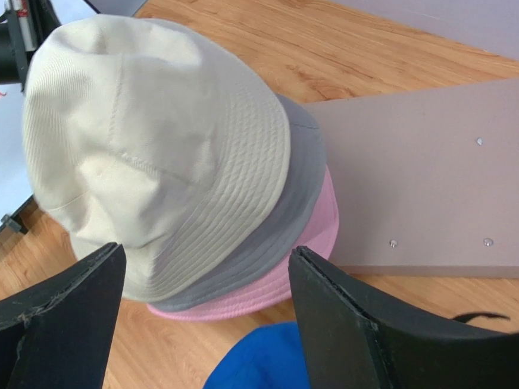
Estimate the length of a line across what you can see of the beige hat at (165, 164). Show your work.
Actual span ≈ 20.0 cm
Endpoints: (43, 42), (242, 241)
Span in pixels = √((242 − 43)² + (241 − 42)²) = 281 px
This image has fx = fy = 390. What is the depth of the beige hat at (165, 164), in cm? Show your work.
Distance from the camera = focal length × actual span / span in pixels = 390 × 20.0 / 281 = 27.8 cm
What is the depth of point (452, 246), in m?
0.395
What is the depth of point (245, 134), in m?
0.276
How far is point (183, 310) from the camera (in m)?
0.360
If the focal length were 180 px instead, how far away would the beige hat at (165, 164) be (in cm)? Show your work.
Distance from the camera = focal length × actual span / span in pixels = 180 × 20.0 / 281 = 12.8 cm
